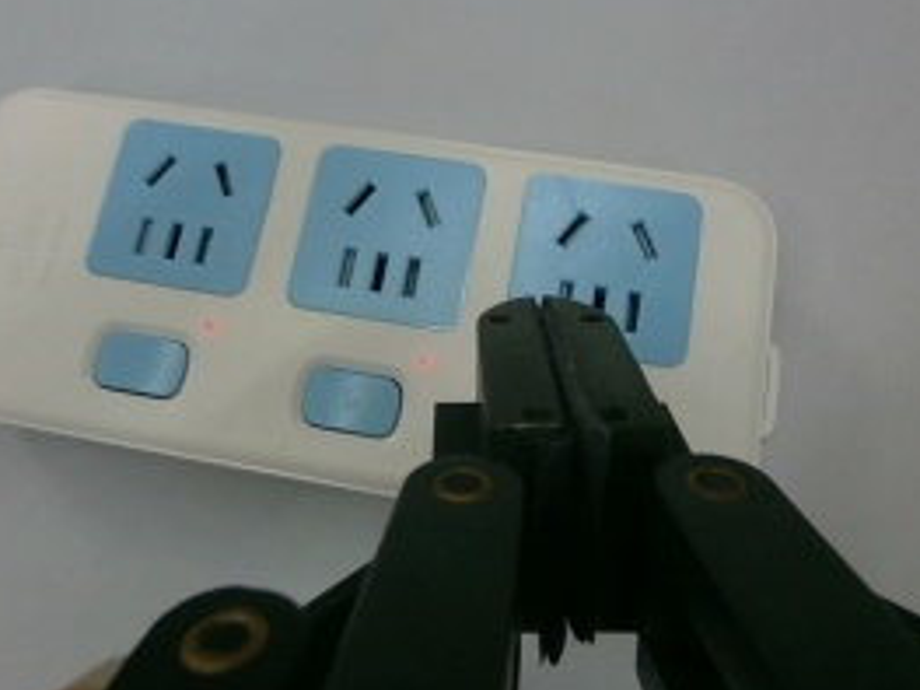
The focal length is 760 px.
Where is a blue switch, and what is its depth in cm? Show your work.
Position in the image: (351, 401)
Edges: (307, 395), (400, 410)
Size in the image = sqrt((400 - 307)^2 + (410 - 395)^2) = 94 px
Real size ≈ 1.8 cm
Depth = focal length * real size / size in the image = 760 * 1.8 / 94 = 14.6 cm
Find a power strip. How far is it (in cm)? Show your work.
Position in the image: (215, 281)
Edges: (324, 480), (372, 133)
Size in the image = sqrt((372 - 324)^2 + (480 - 133)^2) = 350 px
Real size ≈ 6.9 cm
Depth = focal length * real size / size in the image = 760 * 6.9 / 350 = 15.0 cm
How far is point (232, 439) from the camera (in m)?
0.141
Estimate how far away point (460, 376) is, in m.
0.141
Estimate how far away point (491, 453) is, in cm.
7.7
